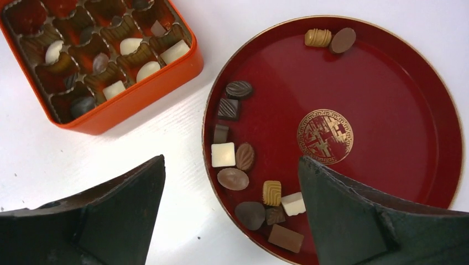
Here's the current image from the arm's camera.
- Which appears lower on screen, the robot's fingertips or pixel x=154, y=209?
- Pixel x=154, y=209.
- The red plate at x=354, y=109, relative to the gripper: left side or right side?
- Right.
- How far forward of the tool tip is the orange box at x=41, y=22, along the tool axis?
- Roughly 221 mm.
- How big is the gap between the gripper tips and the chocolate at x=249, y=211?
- Roughly 141 mm.
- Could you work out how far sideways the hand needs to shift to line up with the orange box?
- Left: 245 mm.
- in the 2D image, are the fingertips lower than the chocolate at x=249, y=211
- No.
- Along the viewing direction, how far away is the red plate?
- Roughly 302 mm.
